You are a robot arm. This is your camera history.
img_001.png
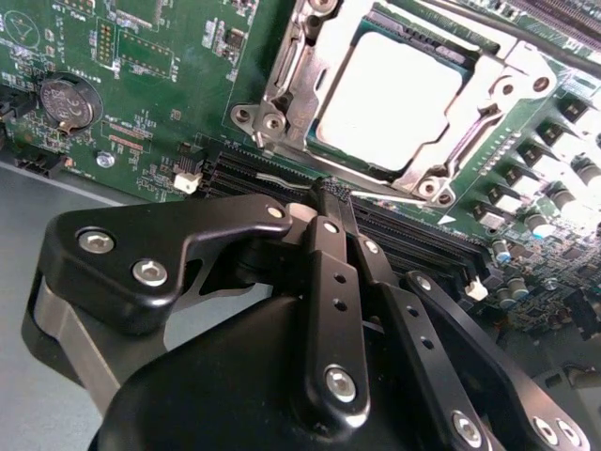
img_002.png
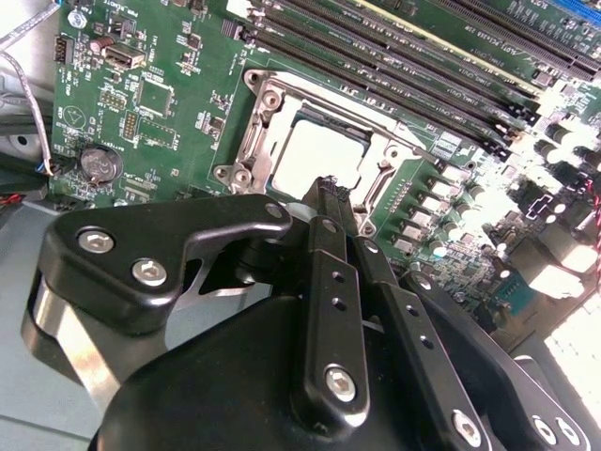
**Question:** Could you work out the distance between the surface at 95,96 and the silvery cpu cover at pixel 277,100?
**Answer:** 98 millimetres

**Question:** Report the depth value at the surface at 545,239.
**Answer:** 219 millimetres

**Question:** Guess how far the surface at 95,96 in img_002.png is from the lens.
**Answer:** 196 millimetres

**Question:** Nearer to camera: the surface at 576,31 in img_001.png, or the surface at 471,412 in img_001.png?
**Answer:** The surface at 471,412 in img_001.png

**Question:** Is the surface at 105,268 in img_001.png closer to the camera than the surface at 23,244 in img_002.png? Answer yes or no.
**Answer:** Yes

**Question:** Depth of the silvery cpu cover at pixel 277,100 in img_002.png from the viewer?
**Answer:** 185 millimetres

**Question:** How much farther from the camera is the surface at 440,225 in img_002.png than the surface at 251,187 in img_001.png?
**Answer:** 60 millimetres

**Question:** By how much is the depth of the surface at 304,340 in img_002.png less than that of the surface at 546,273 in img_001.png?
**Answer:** 119 millimetres

